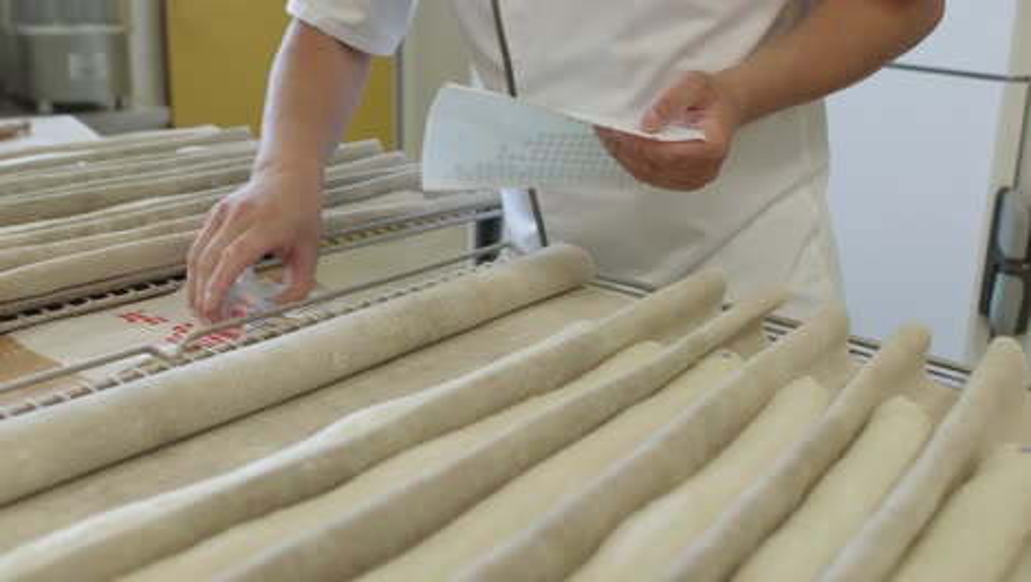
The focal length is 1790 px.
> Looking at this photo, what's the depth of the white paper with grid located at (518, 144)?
Approximately 134.9 cm.
